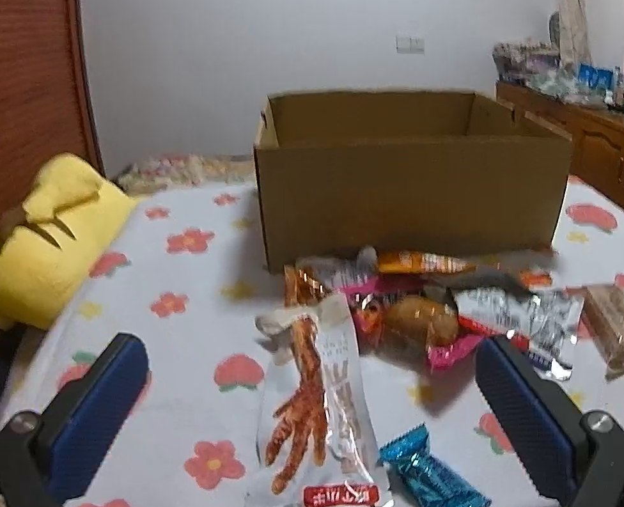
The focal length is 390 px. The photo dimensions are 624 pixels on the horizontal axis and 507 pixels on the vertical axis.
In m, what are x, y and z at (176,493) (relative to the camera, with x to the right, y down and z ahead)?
(-0.078, 0.140, 0.187)

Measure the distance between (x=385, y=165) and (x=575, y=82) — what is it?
2.04m

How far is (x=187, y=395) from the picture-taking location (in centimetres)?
25.1

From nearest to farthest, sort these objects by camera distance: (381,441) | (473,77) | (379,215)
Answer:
(381,441) < (379,215) < (473,77)

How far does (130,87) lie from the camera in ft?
6.41

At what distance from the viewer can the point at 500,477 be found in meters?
0.18

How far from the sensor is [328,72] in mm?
2044

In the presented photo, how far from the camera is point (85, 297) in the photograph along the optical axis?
0.34 metres

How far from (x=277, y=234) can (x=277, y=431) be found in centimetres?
17.9

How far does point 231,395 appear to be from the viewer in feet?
0.82

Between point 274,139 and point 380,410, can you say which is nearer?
point 380,410

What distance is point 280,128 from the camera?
0.52 m

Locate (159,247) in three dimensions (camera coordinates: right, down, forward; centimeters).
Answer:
(-17.0, -0.5, 41.7)

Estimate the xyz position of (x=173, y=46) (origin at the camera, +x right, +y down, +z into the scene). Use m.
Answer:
(-0.774, -1.131, 1.864)

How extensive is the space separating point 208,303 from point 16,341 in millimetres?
537

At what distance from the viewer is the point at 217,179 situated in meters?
1.34

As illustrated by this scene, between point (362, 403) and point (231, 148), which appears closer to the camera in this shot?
point (362, 403)

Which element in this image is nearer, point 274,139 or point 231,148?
point 274,139

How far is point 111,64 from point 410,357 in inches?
91.08

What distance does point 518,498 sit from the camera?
0.17 m

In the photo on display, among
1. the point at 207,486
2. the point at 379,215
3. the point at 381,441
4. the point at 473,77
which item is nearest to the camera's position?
the point at 207,486

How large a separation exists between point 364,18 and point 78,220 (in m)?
1.91

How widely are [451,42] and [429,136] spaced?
1915 mm
